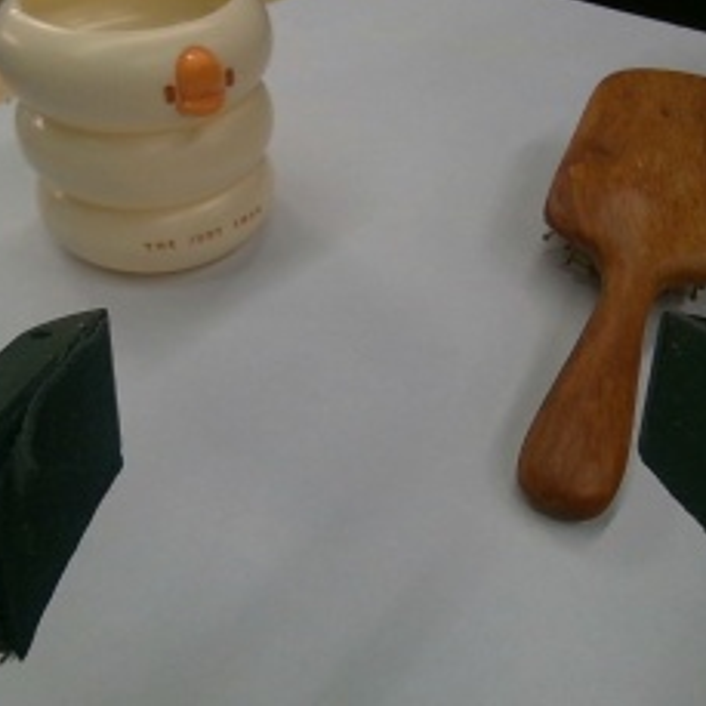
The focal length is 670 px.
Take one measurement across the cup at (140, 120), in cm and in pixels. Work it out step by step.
Physical size ≈ 9.8 cm
Endpoints: (16, 120), (272, 120)
Apparent size = 272 - 16 = 256 px
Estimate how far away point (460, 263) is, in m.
0.295
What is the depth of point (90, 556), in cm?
19.6
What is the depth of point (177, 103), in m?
0.225
